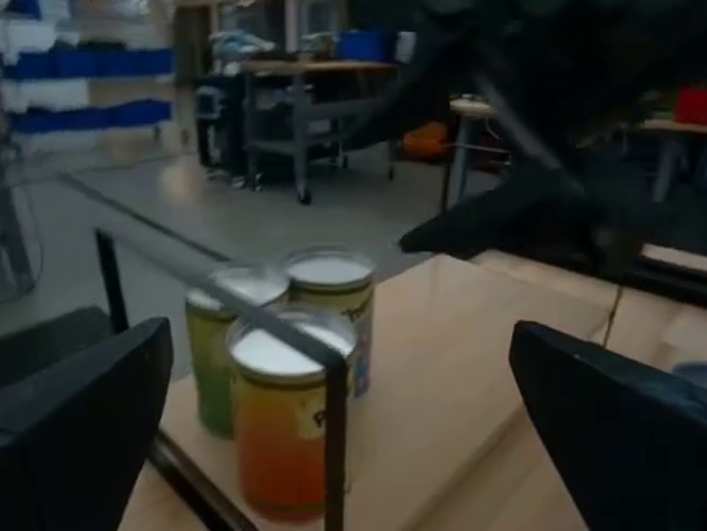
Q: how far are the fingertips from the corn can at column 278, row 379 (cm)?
12.8
